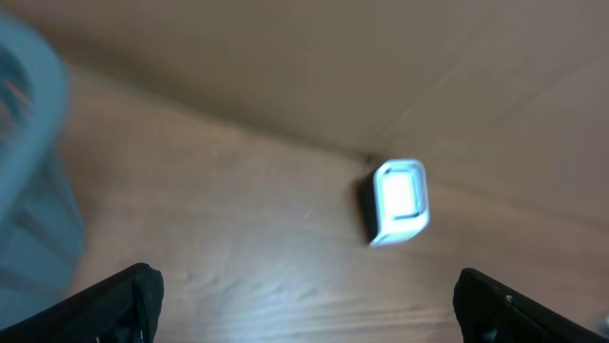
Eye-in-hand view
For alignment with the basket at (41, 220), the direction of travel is left.
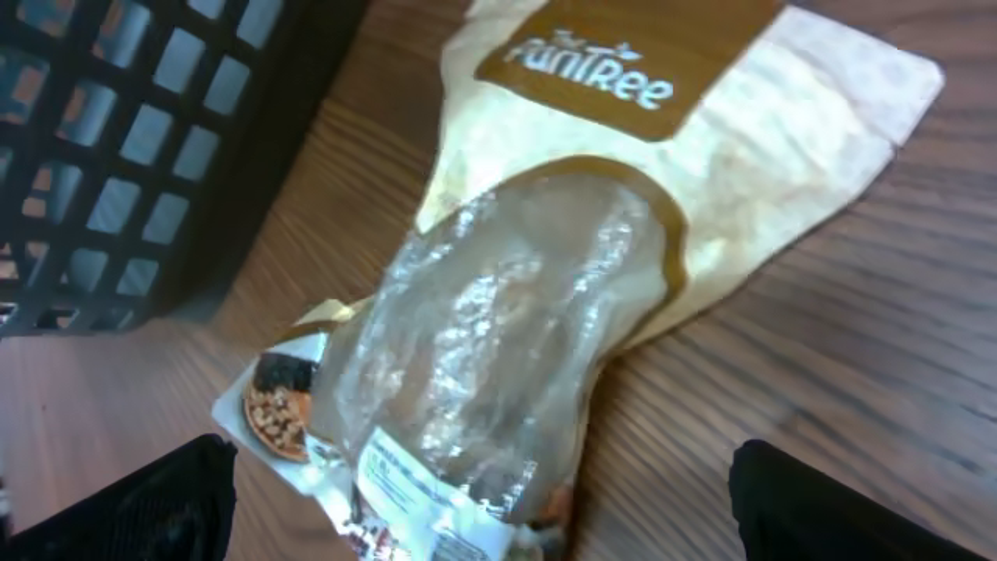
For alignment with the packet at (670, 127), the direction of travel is right.
